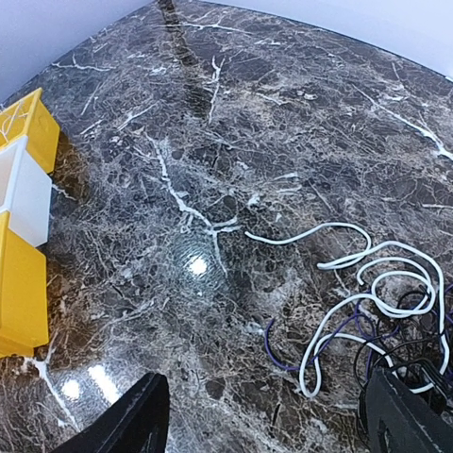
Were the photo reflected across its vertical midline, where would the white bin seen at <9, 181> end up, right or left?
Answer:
Right.
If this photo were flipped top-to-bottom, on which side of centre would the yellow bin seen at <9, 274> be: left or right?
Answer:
Left.
